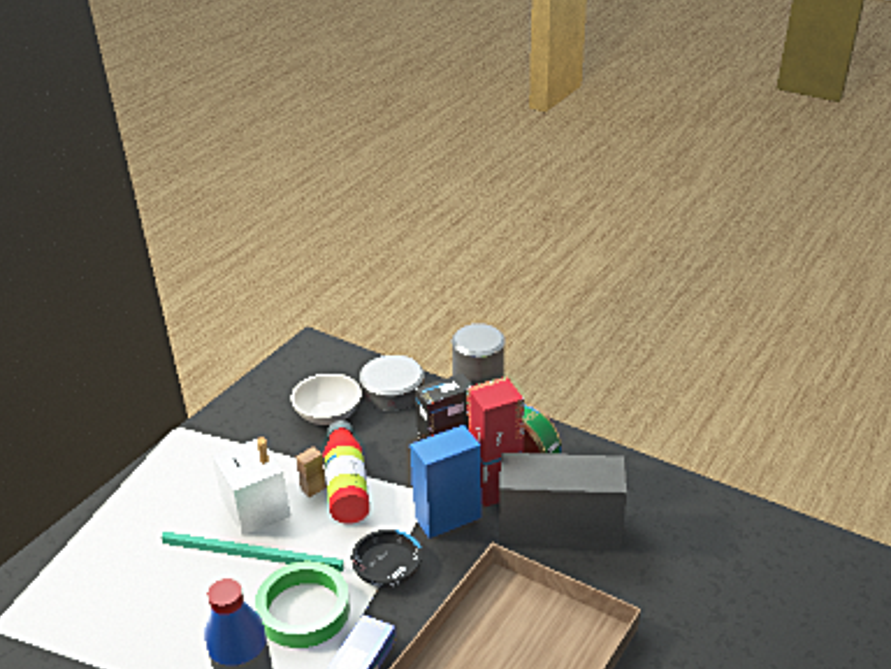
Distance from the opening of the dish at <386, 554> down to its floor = 0.5 in
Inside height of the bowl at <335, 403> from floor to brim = 1.2 in
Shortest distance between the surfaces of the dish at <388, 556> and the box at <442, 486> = 0.9 in
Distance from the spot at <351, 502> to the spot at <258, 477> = 4.2 in
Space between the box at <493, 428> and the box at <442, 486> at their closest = 0.5 in
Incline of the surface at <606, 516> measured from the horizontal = 90°
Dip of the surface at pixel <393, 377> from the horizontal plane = 1°
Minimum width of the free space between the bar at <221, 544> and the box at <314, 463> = 3.7 in
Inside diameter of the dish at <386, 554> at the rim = 2.7 in
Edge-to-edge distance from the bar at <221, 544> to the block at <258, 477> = 0.8 in
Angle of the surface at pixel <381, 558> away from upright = 89°
